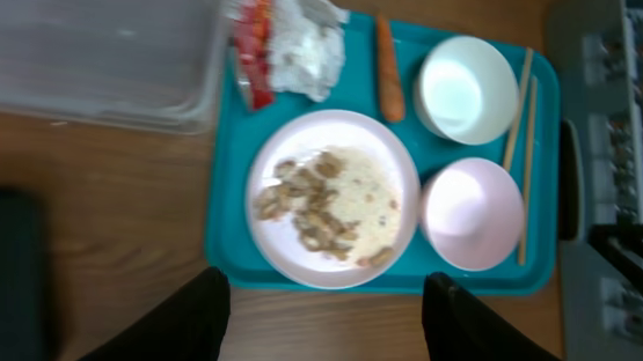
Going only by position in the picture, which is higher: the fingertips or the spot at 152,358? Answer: the fingertips
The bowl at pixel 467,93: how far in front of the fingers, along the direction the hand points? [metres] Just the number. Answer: 0.363
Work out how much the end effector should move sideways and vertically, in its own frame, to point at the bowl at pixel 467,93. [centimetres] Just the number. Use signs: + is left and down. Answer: [-16.6, 6.0]
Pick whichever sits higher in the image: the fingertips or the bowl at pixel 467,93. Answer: the bowl at pixel 467,93
